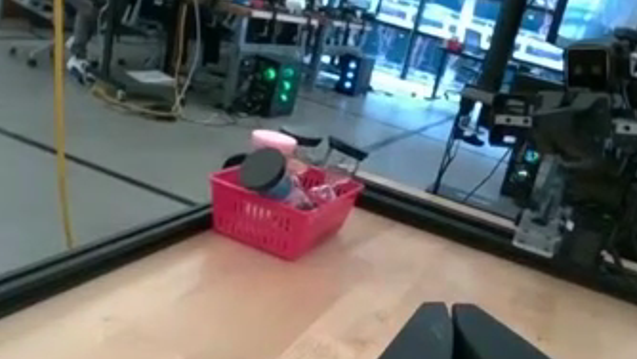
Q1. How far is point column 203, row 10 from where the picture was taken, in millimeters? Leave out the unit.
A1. 4463

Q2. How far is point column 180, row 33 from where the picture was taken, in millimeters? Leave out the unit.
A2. 4378

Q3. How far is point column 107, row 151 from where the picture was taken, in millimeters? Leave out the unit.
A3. 3346

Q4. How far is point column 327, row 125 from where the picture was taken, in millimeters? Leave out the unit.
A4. 3969

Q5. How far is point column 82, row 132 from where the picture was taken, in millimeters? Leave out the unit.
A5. 3570

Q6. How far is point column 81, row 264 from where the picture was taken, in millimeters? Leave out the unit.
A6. 474

